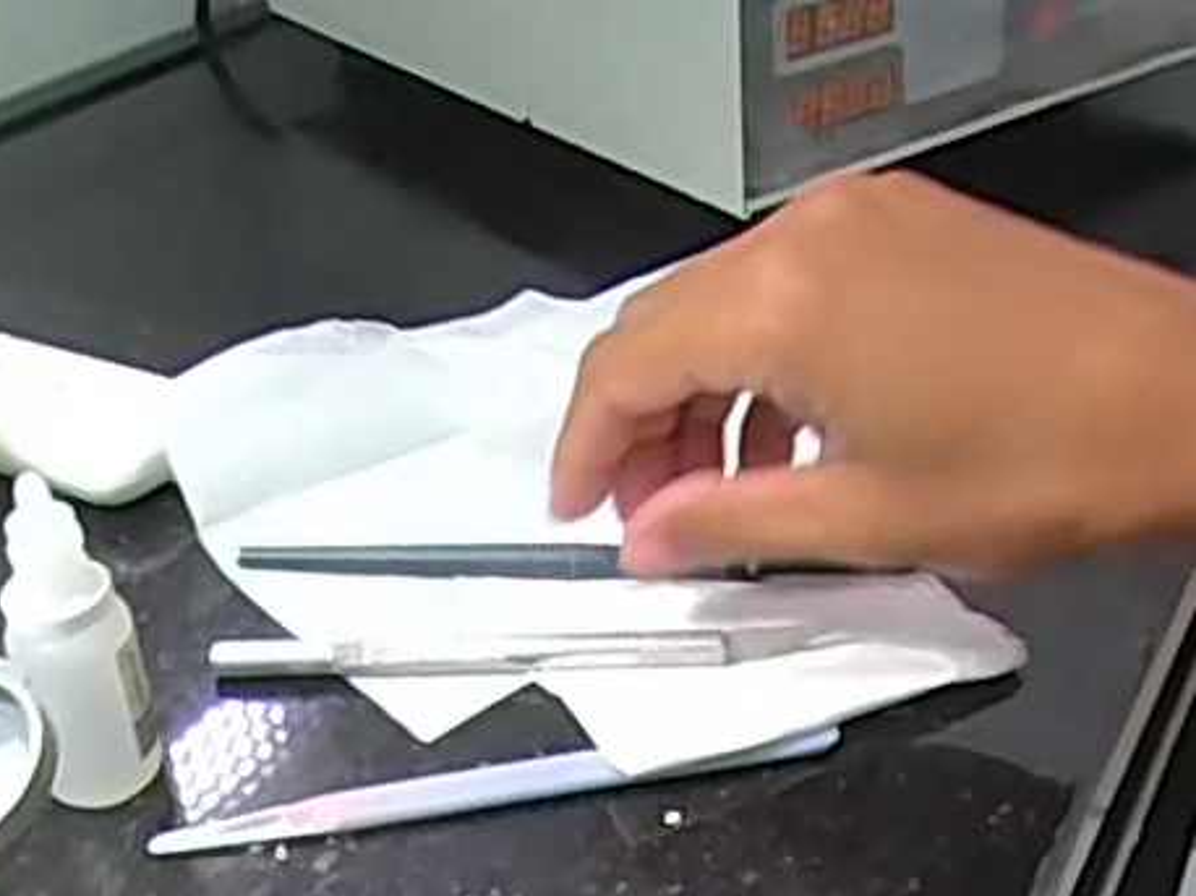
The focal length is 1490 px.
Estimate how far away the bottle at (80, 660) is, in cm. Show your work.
Edges: (18, 474), (129, 800)
Physical size ≈ 6.8 cm
Size in the image = √((129 - 18)² + (800 - 474)²) = 344 px
Distance = focal length × physical size / size in the image = 1490 × 6.8 / 344 = 29.5 cm
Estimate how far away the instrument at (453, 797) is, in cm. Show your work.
Edges: (146, 845), (837, 728)
Physical size ≈ 14.1 cm
Size in the image = √((837 - 146)² + (845 - 728)²) = 701 px
Distance = focal length × physical size / size in the image = 1490 × 14.1 / 701 = 30.0 cm
